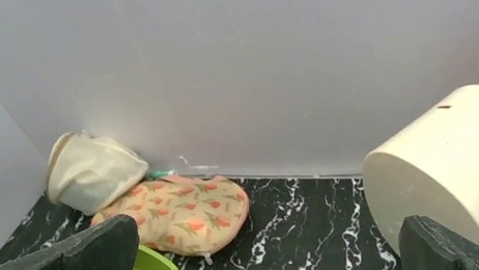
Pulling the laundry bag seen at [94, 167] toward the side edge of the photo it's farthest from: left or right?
Right.

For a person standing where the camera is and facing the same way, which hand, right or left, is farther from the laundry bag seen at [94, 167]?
Right.

